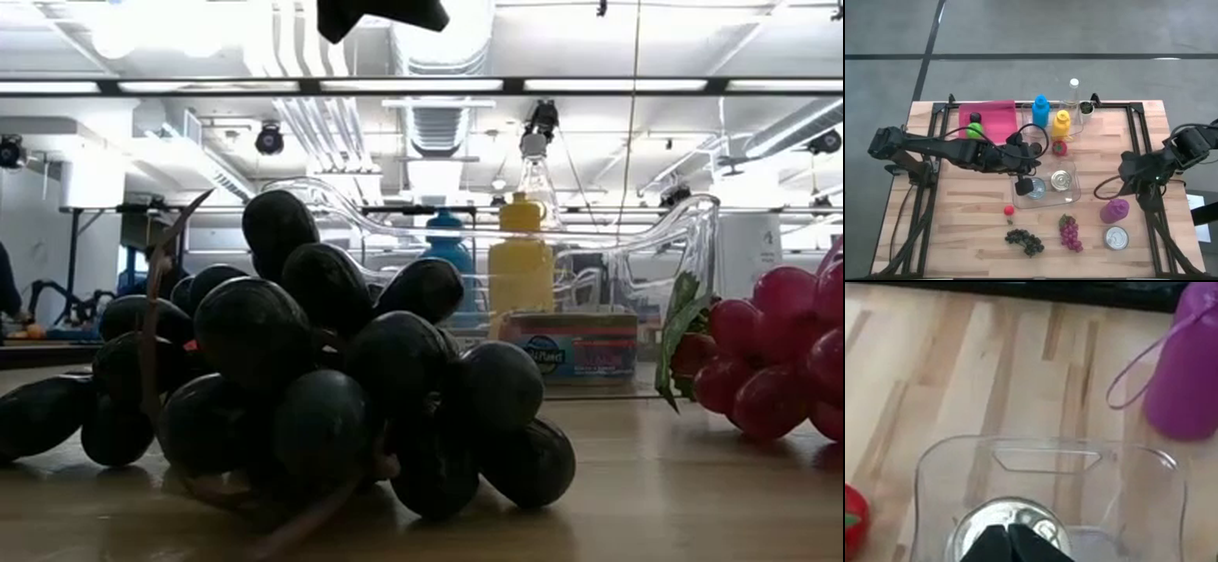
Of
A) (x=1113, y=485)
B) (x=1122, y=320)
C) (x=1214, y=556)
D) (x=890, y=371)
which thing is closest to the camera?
(x=1214, y=556)

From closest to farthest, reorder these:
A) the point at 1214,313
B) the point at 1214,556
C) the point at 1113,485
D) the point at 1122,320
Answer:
1. the point at 1214,313
2. the point at 1214,556
3. the point at 1113,485
4. the point at 1122,320

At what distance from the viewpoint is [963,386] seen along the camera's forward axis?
48.3 centimetres

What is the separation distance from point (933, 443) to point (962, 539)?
0.419 ft

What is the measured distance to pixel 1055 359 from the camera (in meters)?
0.513

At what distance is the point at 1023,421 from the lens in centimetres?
45.9

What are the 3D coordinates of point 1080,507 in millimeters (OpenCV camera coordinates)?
(40, 73, 405)

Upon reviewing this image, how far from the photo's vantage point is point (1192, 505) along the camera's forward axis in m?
0.413

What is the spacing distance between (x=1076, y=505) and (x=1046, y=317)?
24.1cm

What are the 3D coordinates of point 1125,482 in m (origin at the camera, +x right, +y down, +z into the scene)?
(0.080, 0.053, 0.423)

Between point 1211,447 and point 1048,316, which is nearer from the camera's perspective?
point 1211,447

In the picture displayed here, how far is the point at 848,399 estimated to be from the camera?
1.523ft

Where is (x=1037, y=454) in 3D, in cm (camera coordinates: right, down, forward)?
(0.4, 3.0, 43.7)

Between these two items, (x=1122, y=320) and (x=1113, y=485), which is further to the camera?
(x=1122, y=320)

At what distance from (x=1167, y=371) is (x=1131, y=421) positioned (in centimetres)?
7.1

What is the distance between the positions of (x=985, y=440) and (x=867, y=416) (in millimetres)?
121

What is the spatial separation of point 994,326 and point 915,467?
20.1 centimetres

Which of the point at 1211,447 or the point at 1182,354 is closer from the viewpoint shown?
the point at 1182,354

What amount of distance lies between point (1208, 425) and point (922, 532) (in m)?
0.264

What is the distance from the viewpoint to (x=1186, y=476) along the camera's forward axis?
1.415 feet

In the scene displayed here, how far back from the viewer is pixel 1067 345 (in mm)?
526

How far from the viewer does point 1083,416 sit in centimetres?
46.6

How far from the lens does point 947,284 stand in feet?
1.876
